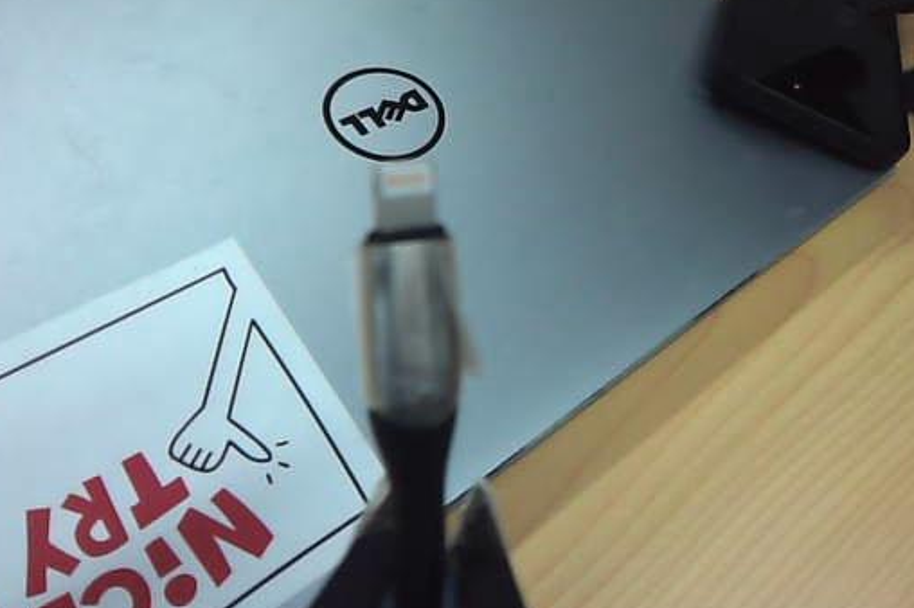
Using only one horizontal arrow key, which one, right or left, walks a crosshair from the Dell logo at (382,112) onto the silver laptop?
A) right B) left
B)

If this photo were rotated a quarter turn clockwise, would the silver laptop end up below or above the Dell logo?
A) below B) above
B)

